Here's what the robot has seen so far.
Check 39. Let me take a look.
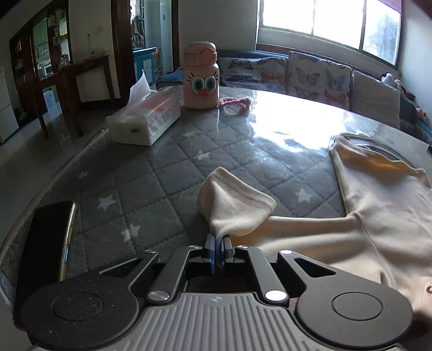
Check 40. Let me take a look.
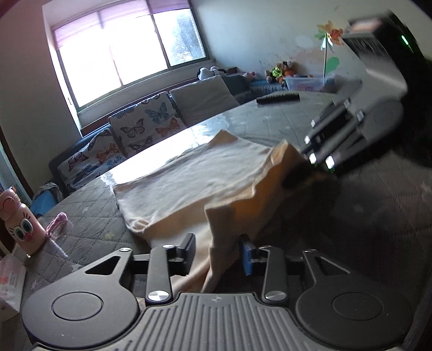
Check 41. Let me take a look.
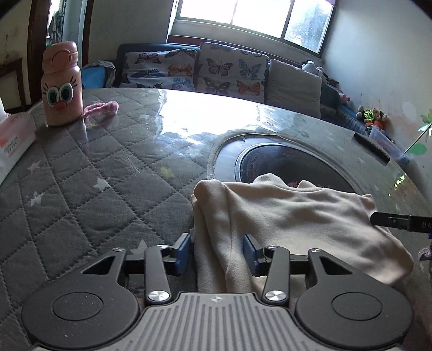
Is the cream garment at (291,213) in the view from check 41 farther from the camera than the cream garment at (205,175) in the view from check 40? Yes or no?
no
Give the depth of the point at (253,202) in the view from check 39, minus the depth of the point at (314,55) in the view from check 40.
-121.7cm
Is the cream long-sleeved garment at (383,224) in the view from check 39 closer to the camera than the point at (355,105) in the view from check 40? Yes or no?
no
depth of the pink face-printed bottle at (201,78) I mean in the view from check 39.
36.2cm
